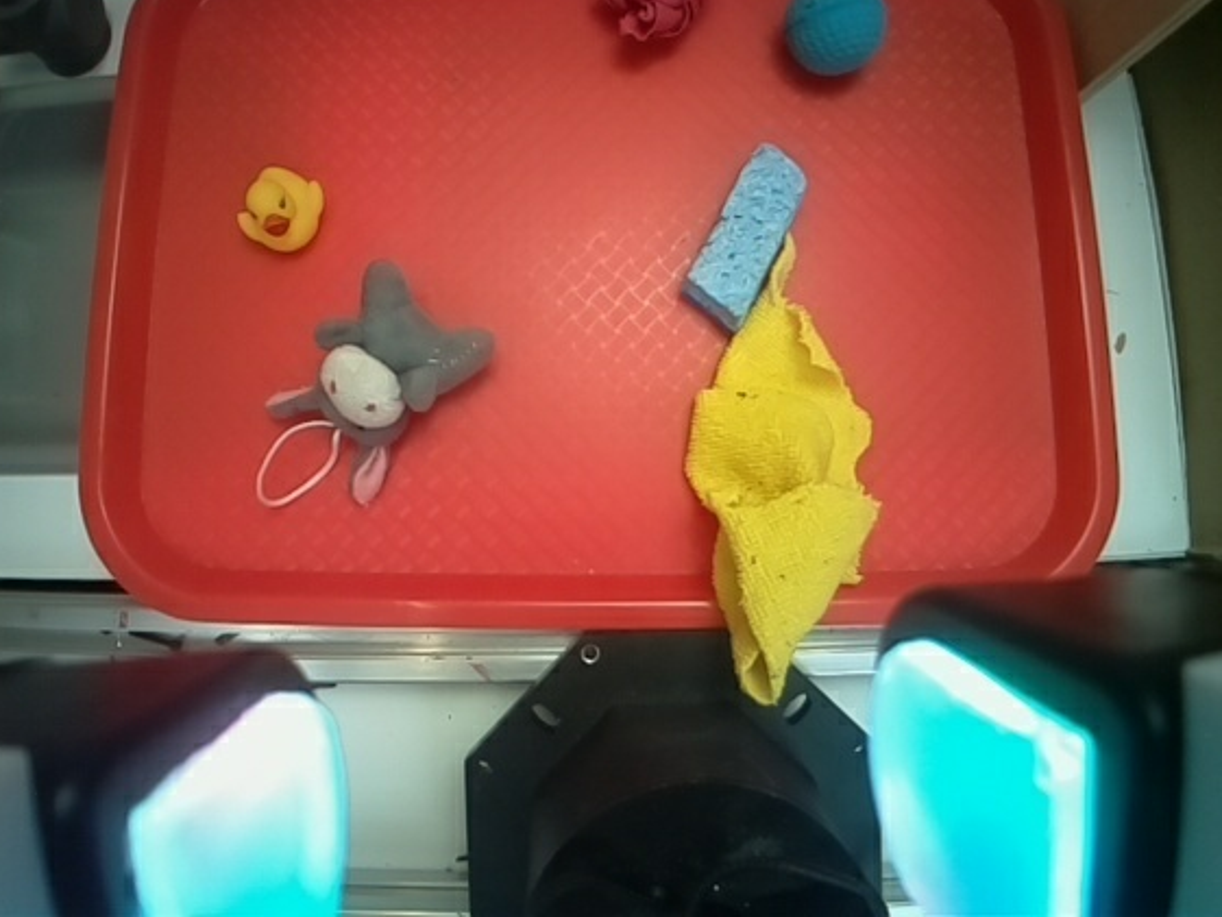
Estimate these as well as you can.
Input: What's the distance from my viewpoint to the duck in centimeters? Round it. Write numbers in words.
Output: twenty-eight centimetres
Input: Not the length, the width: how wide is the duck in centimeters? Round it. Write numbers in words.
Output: three centimetres
